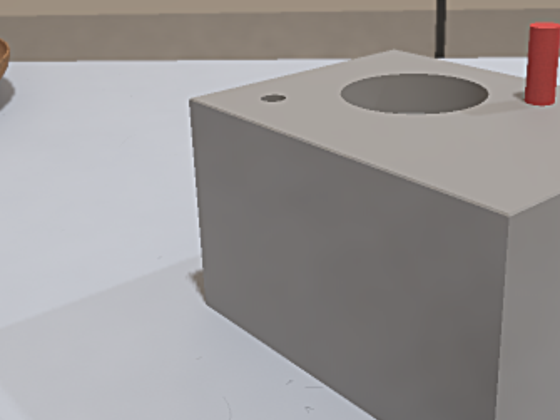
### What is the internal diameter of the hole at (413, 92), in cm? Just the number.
4.5

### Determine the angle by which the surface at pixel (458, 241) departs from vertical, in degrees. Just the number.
0

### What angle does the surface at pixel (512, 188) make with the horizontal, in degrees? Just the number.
0

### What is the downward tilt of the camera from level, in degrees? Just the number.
24

